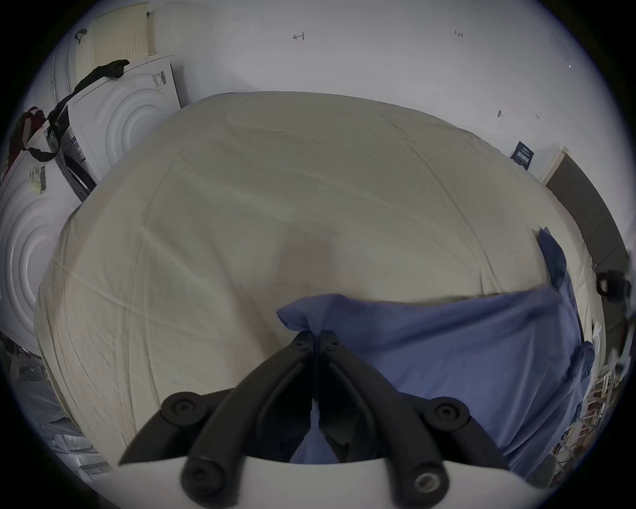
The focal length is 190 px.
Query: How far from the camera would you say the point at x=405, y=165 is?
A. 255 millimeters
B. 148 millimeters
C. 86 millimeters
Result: A
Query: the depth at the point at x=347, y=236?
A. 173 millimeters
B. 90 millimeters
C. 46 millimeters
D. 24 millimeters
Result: A
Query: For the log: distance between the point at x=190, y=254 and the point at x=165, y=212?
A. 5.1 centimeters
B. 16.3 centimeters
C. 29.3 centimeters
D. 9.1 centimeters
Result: D
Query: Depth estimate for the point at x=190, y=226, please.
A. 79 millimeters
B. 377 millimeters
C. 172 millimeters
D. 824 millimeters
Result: C
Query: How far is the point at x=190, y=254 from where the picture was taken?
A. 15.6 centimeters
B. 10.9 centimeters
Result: A
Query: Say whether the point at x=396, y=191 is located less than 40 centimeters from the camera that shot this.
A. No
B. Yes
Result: B
